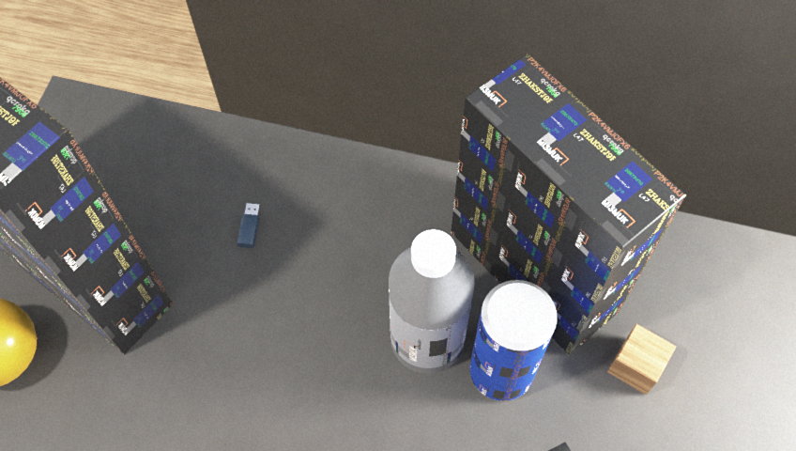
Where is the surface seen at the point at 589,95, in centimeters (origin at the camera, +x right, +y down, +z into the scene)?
(24.6, -16.7, 116.2)

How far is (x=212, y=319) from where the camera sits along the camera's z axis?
77.7 centimetres

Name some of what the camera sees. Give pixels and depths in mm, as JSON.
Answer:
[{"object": "can", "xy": [512, 339], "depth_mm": 626}, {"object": "cube", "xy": [641, 359], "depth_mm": 722}]

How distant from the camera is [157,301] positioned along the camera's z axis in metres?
0.755

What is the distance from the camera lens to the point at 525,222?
67.0 centimetres

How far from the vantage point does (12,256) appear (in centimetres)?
76.1

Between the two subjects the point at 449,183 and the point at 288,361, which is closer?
the point at 288,361

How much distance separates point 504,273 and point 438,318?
139 mm

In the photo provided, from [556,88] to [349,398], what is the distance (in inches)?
11.96

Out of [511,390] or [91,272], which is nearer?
[91,272]

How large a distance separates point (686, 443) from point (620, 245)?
0.789 ft

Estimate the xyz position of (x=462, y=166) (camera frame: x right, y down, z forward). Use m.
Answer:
(0.050, -0.045, 0.702)

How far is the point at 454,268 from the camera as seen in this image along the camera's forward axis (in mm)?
631

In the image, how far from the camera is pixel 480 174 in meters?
0.684

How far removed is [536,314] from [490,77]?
604mm

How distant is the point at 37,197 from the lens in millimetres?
549

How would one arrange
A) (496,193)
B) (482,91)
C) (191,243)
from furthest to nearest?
(191,243) > (496,193) > (482,91)

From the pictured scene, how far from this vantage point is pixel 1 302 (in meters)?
0.726
